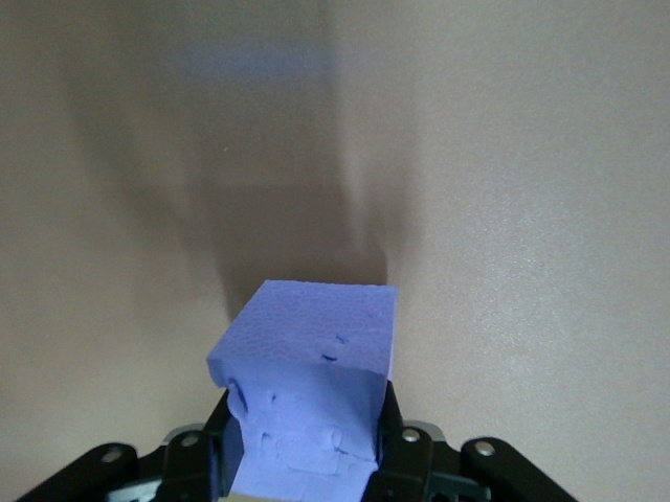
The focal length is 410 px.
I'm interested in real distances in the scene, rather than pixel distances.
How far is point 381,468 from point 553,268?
0.404 ft

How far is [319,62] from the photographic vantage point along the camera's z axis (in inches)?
6.37

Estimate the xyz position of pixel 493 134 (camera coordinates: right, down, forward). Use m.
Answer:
(0.062, -0.047, 0.161)

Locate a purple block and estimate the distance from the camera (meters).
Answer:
[310, 387], 0.126 meters

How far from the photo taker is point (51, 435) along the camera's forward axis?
0.248 m

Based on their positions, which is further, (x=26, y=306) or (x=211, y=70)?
(x=26, y=306)

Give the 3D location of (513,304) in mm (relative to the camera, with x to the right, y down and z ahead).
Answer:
(80, 24, 182)

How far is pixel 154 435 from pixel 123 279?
0.322 ft

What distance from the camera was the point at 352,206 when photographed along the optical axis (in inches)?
7.01

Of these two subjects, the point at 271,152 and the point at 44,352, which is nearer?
the point at 271,152

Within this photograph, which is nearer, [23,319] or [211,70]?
[211,70]

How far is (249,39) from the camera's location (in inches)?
6.41

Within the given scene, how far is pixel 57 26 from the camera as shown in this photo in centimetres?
17.2

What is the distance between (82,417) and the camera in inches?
9.45

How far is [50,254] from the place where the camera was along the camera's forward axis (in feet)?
0.684

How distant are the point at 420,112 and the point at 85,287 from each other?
0.189 meters

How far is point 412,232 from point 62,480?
14.4 cm

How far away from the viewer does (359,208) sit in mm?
178
